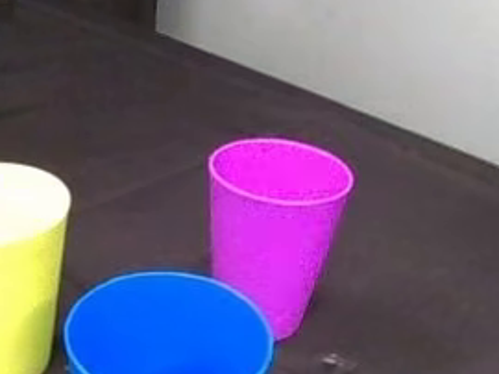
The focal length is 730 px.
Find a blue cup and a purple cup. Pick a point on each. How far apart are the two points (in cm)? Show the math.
Blue cup: pixel (170, 349), depth ≈ 26.0 cm
Purple cup: pixel (276, 250), depth ≈ 31.3 cm
Difference in the image plane ≈ 5.7 cm
Depth difference = 31.3 - 26.0 = 5.3 cm
Straight-line distance = sqrt(difference in the image plane^2 + depth difference^2) = sqrt(5.7^2 + 5.3^2) = 7.8 cm
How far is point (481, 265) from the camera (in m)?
0.418
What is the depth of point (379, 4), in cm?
85.7
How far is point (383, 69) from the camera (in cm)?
87.9
